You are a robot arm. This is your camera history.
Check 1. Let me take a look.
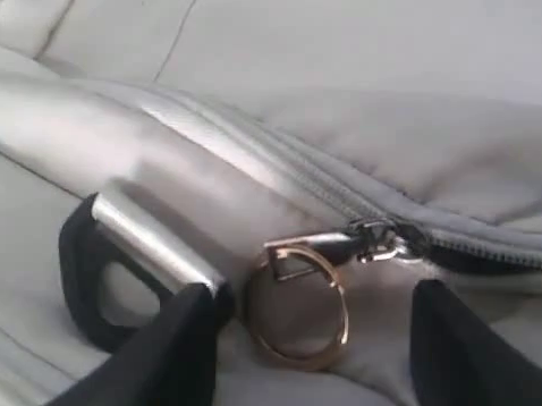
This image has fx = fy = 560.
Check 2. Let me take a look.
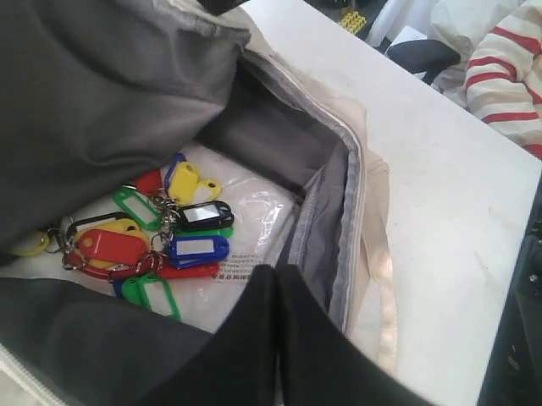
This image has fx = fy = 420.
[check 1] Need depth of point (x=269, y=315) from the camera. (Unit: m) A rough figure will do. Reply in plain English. Depth: 0.15 m.
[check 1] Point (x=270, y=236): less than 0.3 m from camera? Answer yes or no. Yes
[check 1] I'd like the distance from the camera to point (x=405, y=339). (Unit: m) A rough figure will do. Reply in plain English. I'd say 0.14 m.
